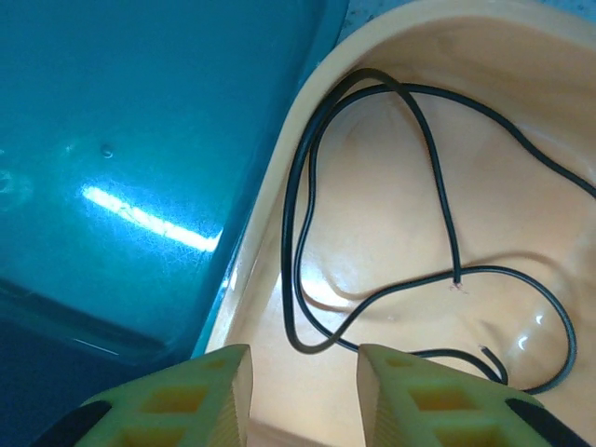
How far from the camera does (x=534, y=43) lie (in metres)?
0.092

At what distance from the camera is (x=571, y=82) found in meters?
0.108

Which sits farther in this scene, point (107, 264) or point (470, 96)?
point (107, 264)

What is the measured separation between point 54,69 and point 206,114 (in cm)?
7.0

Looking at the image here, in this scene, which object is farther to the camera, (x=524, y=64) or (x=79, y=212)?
(x=79, y=212)

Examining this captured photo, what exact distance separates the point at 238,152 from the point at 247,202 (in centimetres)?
2.3

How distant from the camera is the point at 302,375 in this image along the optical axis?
19.7cm

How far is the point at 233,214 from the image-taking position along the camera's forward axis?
175 mm

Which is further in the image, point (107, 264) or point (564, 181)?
point (107, 264)

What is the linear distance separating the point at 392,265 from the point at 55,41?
18.1cm

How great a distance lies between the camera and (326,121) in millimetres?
154

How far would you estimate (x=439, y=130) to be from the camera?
15.6 centimetres

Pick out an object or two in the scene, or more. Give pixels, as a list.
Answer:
- tray (266,234)

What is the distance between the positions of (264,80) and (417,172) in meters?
0.078

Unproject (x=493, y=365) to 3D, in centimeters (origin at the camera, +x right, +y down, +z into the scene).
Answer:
(10.1, 7.2, 18.9)

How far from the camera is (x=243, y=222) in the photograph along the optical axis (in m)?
0.174

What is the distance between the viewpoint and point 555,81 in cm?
11.1

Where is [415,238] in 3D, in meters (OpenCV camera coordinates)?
(0.055, 0.005, 0.171)
